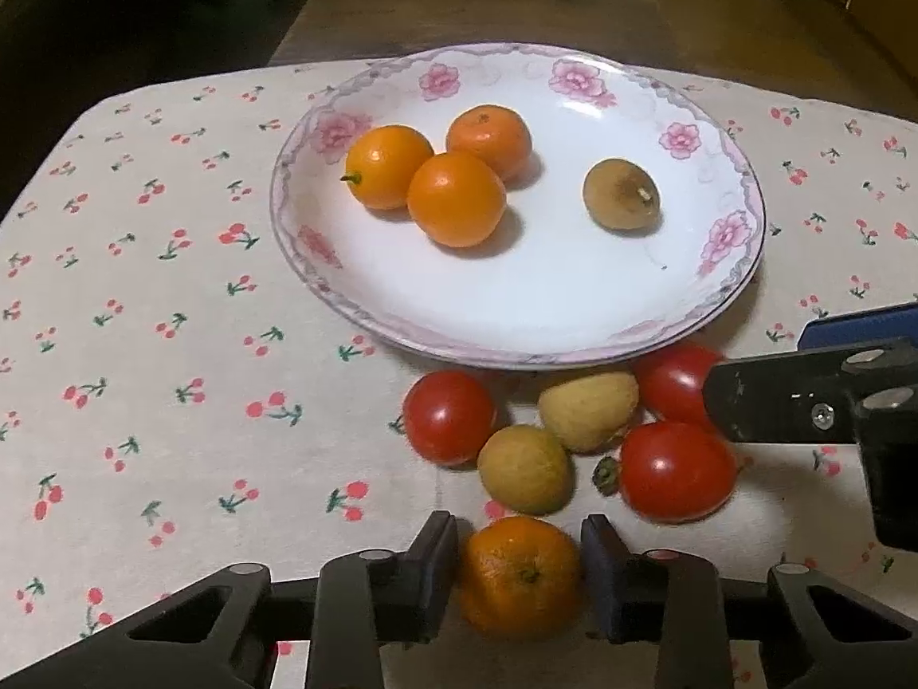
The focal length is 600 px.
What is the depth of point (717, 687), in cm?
6.4
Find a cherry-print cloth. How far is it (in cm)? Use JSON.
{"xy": [127, 348], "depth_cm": 19.2}
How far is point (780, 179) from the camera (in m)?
0.267
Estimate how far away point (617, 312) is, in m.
0.207
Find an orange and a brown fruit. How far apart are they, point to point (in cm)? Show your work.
Orange: at (521, 577), depth: about 14.0 cm
Brown fruit: at (622, 194), depth: about 21.3 cm
Gap across the image: about 12.4 cm
Depth gap = 21.3 - 14.0 = 7.3 cm
Straight-line distance = sqrt(gap across the image^2 + depth gap^2) = sqrt(12.4^2 + 7.3^2) = 14.4 cm
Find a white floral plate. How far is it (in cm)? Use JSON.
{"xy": [565, 301], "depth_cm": 21.1}
